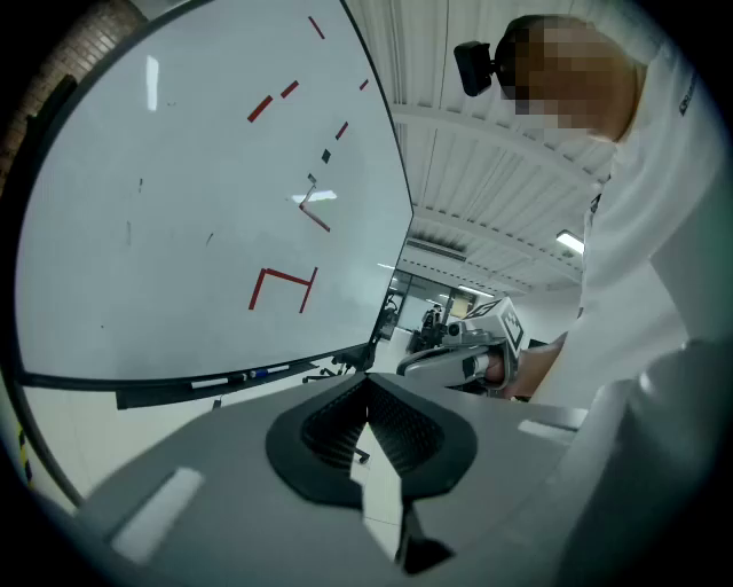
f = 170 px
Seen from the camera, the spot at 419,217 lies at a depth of 270 cm.
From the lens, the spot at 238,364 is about 28 cm away.
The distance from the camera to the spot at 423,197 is 242 cm.
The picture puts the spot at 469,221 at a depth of 253 cm.
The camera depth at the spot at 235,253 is 23 cm.
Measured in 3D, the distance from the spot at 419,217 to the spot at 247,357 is 299 cm.
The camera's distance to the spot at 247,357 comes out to 30 cm.
